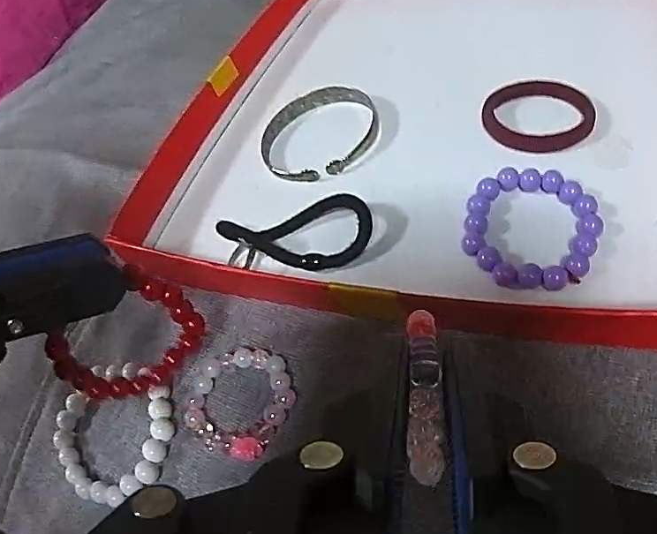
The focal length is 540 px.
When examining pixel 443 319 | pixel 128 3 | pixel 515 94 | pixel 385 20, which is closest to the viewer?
pixel 443 319

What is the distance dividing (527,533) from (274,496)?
0.122ft

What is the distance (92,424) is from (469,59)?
0.864ft

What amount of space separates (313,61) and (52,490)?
280mm

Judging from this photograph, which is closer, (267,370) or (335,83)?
(267,370)

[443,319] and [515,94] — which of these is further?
[515,94]

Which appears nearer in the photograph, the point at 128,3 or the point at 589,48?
the point at 589,48

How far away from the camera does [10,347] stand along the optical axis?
26.4cm

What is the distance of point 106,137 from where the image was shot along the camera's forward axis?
0.359 meters

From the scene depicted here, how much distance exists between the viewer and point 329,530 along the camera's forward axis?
2.86 inches

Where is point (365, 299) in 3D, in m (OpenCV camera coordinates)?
(0.013, 0.011, 0.188)

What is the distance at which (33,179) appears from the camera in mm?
361

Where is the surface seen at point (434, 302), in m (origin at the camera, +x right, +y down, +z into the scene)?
(0.034, 0.012, 0.173)

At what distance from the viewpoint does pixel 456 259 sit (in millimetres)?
205

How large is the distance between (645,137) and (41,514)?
31.8 cm

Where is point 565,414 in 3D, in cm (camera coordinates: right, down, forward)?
(7.5, 5.0, 15.9)

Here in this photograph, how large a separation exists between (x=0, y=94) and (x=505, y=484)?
59.2 centimetres

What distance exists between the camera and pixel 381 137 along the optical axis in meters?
0.257

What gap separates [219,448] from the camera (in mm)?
193

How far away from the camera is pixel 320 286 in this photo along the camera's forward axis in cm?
19.0

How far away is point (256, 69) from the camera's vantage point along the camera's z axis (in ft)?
1.082

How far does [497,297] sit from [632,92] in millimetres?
130

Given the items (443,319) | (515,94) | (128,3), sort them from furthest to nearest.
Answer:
1. (128,3)
2. (515,94)
3. (443,319)
